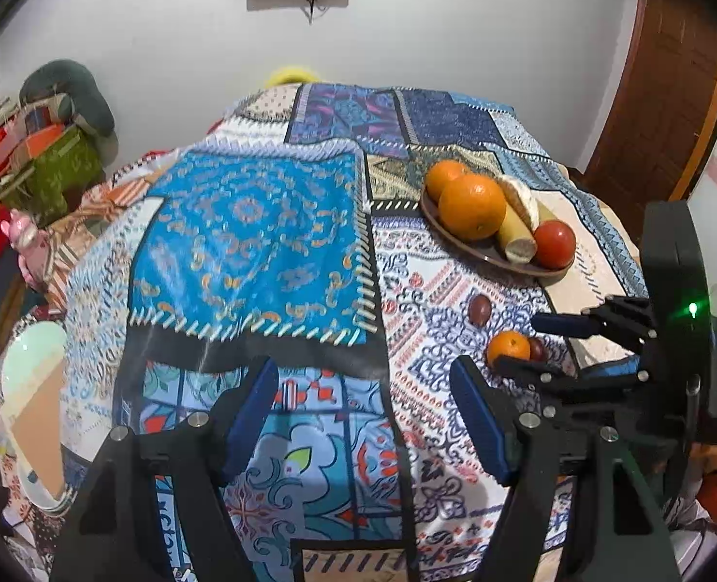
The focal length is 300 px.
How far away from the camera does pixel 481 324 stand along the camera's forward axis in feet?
0.744

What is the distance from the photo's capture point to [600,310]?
0.537 feet

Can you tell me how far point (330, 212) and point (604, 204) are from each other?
0.508 metres

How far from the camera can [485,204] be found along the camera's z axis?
24.2 centimetres

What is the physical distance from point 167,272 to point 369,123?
1.358 feet

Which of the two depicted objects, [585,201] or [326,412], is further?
[585,201]

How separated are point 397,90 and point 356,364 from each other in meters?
0.632

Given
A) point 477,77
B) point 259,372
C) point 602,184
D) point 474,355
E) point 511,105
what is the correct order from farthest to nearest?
point 602,184
point 511,105
point 477,77
point 474,355
point 259,372

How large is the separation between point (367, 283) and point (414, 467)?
144 mm

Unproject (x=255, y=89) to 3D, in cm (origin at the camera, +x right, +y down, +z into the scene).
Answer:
(-45.3, -86.4, 101.0)

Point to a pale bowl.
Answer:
(30, 352)

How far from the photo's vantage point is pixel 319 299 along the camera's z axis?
0.236 metres

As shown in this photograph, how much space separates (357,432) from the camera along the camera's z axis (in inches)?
6.17

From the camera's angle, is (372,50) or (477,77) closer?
(372,50)

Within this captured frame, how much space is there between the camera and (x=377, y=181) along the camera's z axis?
0.353 metres

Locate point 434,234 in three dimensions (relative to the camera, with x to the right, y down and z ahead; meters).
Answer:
(0.077, -0.057, 0.290)

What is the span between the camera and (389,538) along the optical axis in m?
0.123

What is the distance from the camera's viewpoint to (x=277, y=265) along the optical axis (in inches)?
9.38
